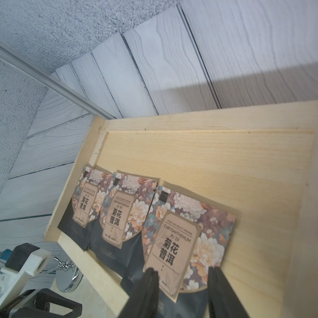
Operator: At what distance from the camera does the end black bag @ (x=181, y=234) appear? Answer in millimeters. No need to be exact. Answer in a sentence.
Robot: The distance between the lens and the end black bag @ (x=181, y=234) is 134 mm.
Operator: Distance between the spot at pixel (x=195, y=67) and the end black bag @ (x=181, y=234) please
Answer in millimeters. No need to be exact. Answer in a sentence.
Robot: Measured in 3D, the distance from the spot at pixel (x=195, y=67) to the end black bag @ (x=181, y=234) is 232 mm.
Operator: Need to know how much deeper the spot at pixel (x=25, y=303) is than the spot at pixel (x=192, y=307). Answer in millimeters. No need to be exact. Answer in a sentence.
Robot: The spot at pixel (x=25, y=303) is farther from the camera than the spot at pixel (x=192, y=307) by 173 mm.
